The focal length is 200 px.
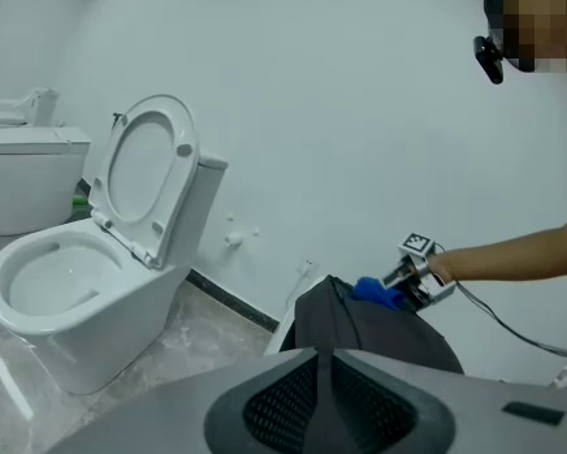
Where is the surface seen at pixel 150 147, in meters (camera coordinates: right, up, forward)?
(-0.361, 0.218, 0.490)

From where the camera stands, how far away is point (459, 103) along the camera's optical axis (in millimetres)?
589

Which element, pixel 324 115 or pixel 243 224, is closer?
pixel 324 115

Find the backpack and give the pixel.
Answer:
(368,334)

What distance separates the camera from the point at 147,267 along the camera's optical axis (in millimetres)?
514

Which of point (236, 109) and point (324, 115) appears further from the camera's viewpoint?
point (236, 109)

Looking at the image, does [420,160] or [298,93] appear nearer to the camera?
[420,160]

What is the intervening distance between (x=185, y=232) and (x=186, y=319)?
0.544m

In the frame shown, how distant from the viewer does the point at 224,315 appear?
3.217 ft

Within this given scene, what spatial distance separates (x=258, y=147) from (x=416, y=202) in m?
0.723

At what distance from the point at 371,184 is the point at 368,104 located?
0.338 metres

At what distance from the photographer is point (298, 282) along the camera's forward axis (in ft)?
2.980

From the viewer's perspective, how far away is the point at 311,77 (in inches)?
30.00

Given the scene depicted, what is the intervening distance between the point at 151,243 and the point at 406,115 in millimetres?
1000

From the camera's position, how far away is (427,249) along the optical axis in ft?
1.201

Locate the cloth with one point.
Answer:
(373, 293)

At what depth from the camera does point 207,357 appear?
72.2cm

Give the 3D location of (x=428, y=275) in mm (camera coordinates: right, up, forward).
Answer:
(314, -100, 347)

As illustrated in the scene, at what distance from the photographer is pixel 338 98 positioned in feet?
2.439
